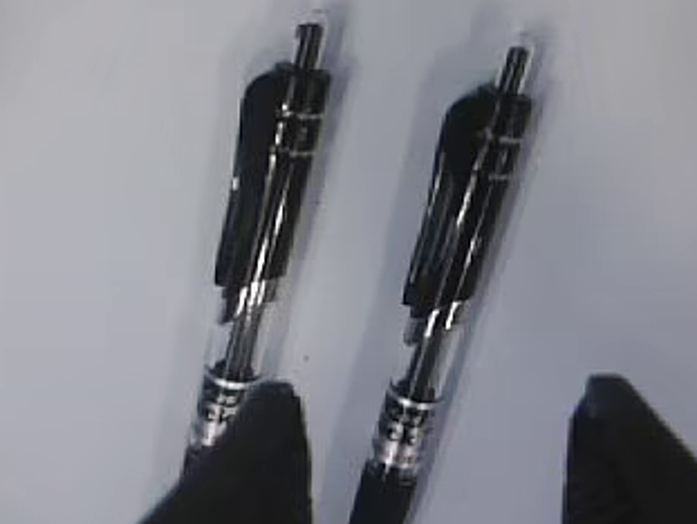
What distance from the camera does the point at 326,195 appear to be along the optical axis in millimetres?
224

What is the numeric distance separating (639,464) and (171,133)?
5.84 inches

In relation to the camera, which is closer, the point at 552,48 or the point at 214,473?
the point at 214,473

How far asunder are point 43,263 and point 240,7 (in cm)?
6.9

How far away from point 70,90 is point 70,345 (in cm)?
5.5

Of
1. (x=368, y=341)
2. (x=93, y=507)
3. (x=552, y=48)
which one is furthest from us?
(x=93, y=507)

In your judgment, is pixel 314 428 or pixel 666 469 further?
pixel 314 428

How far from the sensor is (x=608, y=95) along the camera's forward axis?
211 millimetres

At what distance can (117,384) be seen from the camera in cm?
24.3

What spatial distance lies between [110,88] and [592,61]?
96 millimetres

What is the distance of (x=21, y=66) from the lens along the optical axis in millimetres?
223

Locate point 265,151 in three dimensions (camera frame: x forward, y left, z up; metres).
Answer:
(0.213, 0.016, 0.021)

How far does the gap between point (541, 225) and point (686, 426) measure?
2.15 inches

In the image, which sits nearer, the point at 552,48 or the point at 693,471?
the point at 693,471

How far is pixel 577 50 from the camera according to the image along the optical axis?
20.9cm

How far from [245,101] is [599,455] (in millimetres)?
130

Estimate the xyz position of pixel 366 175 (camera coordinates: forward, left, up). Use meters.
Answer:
(0.222, -0.004, 0.017)

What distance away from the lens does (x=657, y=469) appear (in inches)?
3.74

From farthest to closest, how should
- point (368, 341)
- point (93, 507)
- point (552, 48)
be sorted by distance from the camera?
point (93, 507)
point (368, 341)
point (552, 48)

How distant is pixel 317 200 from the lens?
225 mm

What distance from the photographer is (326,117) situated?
0.718ft

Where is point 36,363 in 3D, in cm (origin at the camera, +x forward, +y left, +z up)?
(24.4, 6.6, -2.1)

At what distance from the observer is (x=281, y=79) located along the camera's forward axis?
0.209 metres
